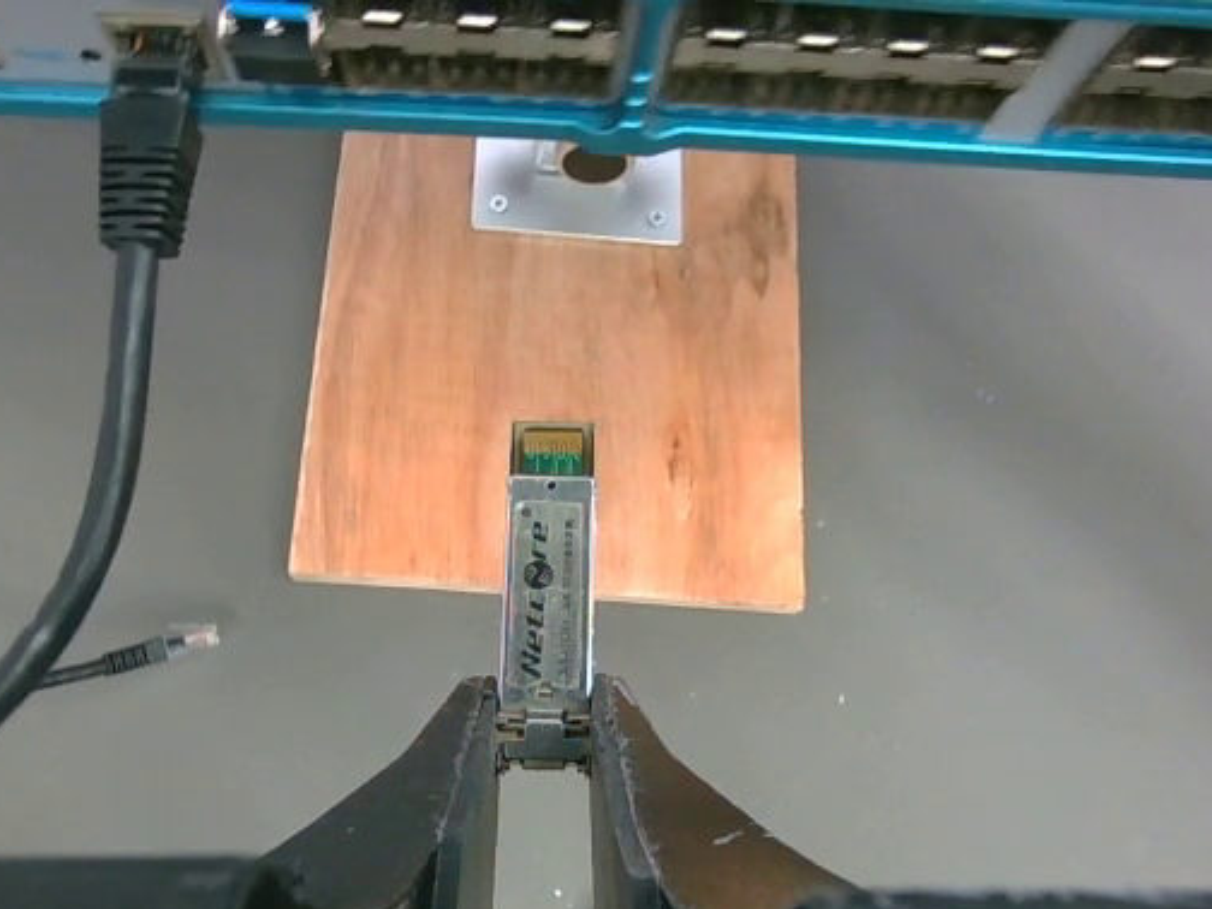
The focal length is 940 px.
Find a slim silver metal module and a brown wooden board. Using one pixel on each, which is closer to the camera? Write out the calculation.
Slim silver metal module: at (549, 578), depth ~ 14.1 cm
Brown wooden board: at (474, 385), depth ~ 42.2 cm
Compare the depths: 14.1 < 42.2
Closer: slim silver metal module
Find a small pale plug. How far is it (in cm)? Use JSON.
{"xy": [191, 640], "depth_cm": 39.1}
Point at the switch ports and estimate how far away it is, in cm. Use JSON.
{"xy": [789, 37], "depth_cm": 14.4}
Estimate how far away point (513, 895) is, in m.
0.382
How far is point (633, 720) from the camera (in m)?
0.121
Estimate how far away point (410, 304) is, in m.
0.429
